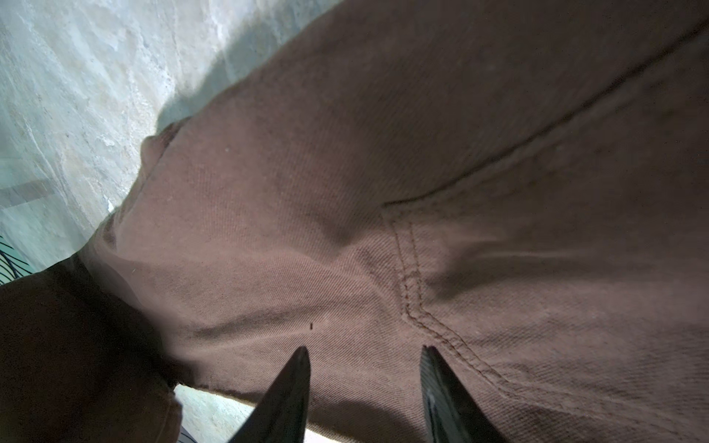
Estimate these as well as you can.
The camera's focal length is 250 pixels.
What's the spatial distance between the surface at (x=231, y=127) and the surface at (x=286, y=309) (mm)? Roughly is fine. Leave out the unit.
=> 107
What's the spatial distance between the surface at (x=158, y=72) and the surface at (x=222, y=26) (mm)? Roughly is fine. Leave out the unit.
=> 59
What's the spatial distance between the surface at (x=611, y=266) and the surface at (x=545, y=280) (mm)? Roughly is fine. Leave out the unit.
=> 18
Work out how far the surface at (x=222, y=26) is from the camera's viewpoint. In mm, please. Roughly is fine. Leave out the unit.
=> 110
